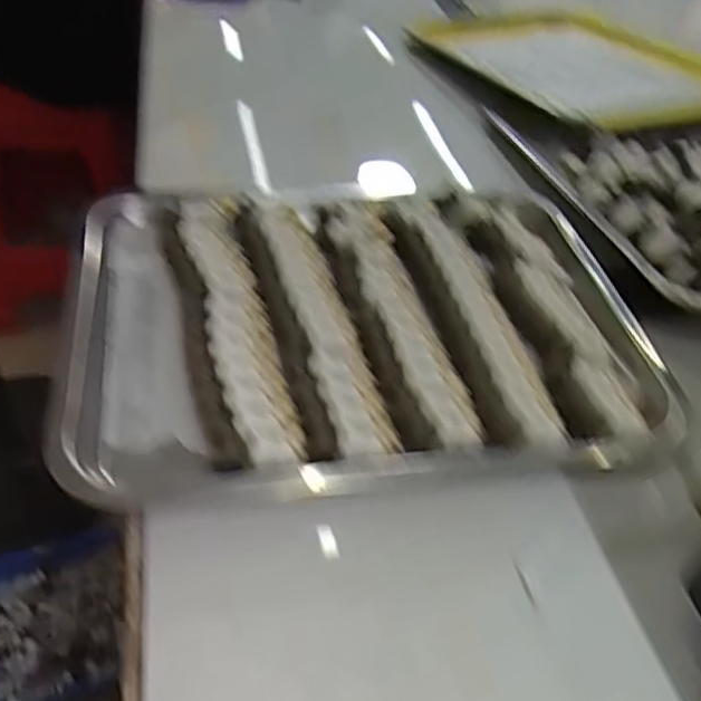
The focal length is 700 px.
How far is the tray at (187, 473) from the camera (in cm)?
43.6
